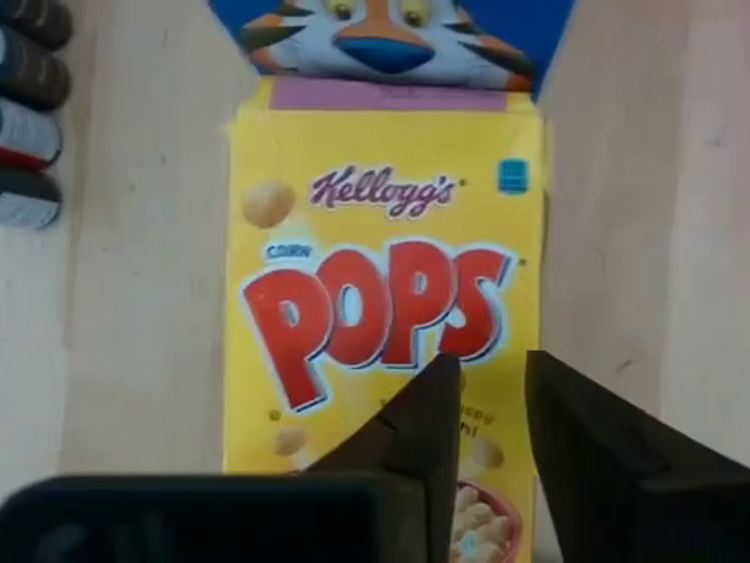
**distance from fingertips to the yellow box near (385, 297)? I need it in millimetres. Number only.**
27

